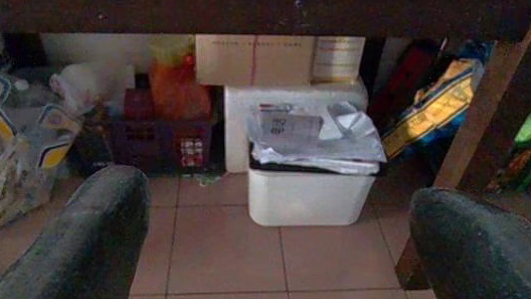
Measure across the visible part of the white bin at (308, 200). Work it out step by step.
Real span ≈ 28.4 cm
Opposite edges: (248, 197), (363, 203)
Span in pixels = sqrt((363 - 248)^2 + (203 - 197)^2) = 115 px
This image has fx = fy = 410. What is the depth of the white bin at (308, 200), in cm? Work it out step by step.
Distance from the camera = focal length * real span / span in pixels = 410 * 28.4 / 115 = 101.3 cm
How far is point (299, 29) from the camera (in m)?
0.508
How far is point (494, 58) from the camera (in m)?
0.615
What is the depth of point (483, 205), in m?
0.083
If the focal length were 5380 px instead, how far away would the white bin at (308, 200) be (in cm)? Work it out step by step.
Distance from the camera = focal length * real span / span in pixels = 5380 * 28.4 / 115 = 1328.6 cm
